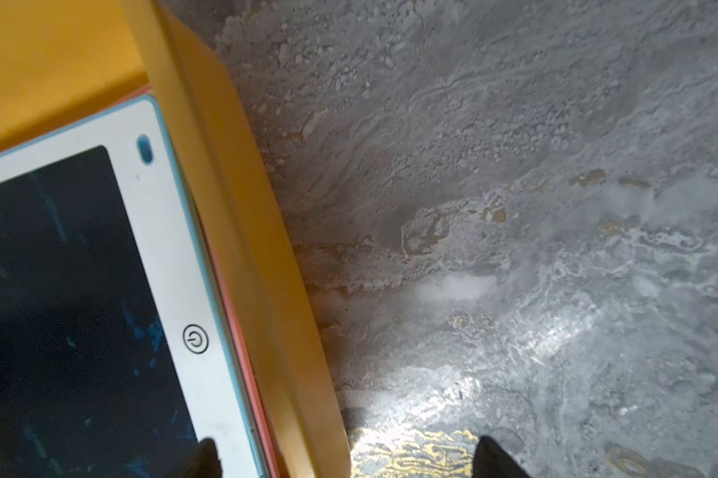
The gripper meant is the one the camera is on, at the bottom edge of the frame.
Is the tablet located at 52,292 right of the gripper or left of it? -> Left
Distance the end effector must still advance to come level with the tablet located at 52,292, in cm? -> 5.8 centimetres
